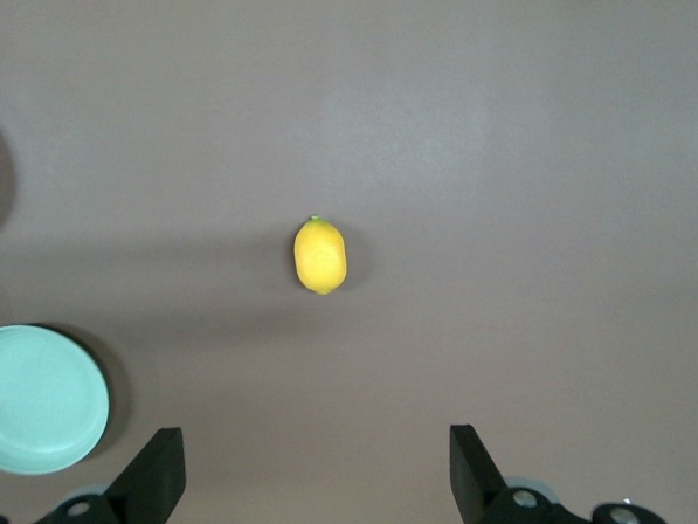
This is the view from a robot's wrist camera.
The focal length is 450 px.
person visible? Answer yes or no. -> No.
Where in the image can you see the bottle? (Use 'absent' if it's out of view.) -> absent
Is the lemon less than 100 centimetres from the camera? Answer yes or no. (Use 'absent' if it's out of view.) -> Yes.
